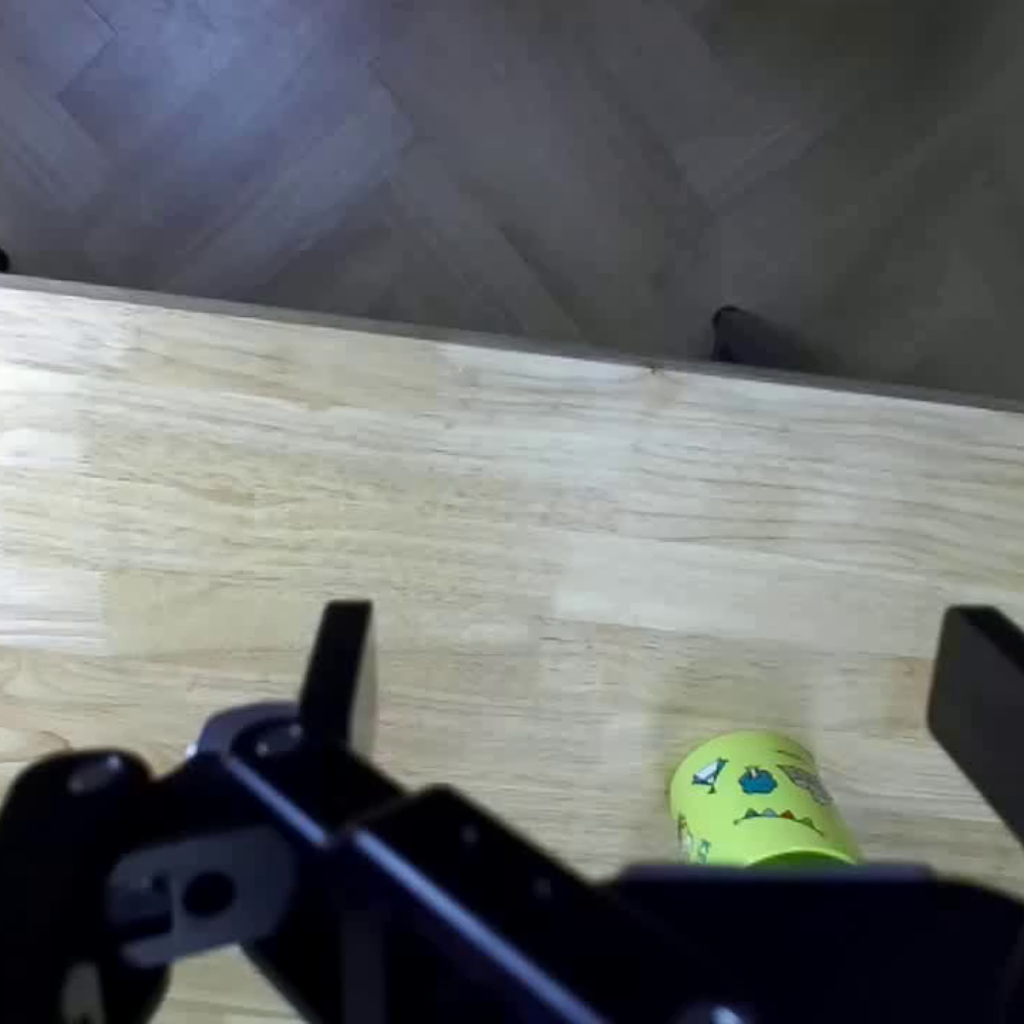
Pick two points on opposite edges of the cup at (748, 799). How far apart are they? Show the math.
True size ≈ 8.4 cm
Opposite edges: (670, 799), (832, 799)
Size in pixels = 832 − 670 = 162 px
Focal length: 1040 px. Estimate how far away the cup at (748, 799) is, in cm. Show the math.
Distance = focal length × true size ÷ size in pixels = 1040 × 8.4 ÷ 162 = 53.9 cm
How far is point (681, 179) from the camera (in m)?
1.369
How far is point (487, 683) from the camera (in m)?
0.560
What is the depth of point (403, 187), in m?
1.368
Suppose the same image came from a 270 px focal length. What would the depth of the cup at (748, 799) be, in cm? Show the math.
Distance = focal length × true size ÷ size in pixels = 270 × 8.4 ÷ 162 = 14.0 cm
